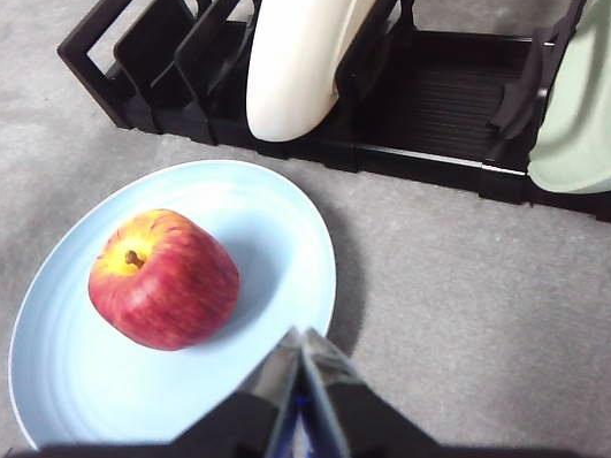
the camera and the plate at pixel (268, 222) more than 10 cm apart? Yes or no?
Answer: yes
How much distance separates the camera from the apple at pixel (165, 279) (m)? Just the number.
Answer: 0.247
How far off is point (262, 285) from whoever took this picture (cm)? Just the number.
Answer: 30.4
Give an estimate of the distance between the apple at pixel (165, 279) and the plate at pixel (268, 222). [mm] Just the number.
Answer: 94
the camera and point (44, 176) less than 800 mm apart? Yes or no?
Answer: yes
